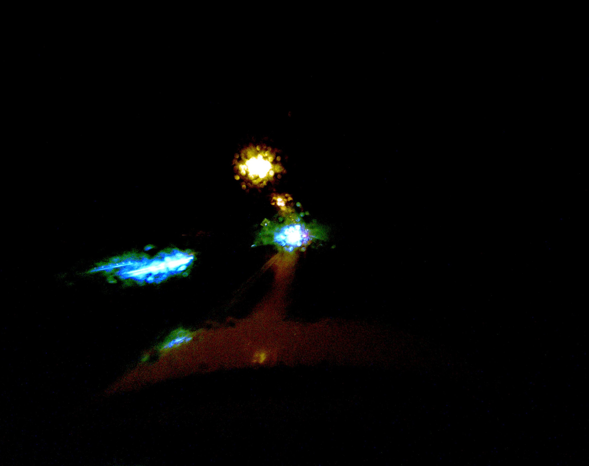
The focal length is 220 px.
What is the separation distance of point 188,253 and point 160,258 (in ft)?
2.09

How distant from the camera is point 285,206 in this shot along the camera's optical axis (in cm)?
2761

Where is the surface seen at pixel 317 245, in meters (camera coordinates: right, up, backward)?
(2.21, -1.58, -26.09)

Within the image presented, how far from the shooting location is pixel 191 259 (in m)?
5.92

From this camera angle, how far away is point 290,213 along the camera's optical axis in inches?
1517

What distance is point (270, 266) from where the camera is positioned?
33.0 feet

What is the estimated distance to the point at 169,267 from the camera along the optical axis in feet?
18.2

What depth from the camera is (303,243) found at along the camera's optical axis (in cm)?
3733

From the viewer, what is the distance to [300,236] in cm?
3738

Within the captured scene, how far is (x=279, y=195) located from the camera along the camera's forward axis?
21.0 meters

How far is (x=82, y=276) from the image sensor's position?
6728 mm

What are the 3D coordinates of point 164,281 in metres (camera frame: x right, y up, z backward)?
(-3.36, -1.23, -5.53)

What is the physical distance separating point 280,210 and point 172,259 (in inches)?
1228

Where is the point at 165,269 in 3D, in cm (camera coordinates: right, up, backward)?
(-337, -93, -556)
